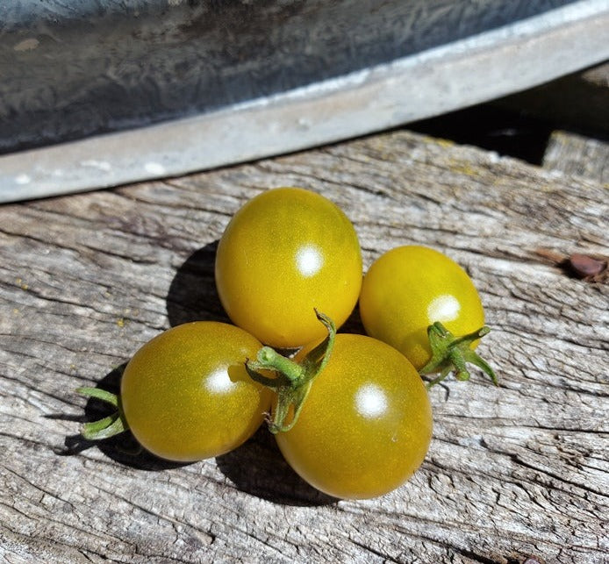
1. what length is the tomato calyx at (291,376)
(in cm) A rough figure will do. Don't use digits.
Two centimetres
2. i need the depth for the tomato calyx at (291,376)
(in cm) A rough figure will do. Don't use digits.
Fifteen centimetres
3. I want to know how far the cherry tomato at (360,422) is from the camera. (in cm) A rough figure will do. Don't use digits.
Fifteen centimetres
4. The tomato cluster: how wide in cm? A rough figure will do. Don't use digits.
Seven centimetres
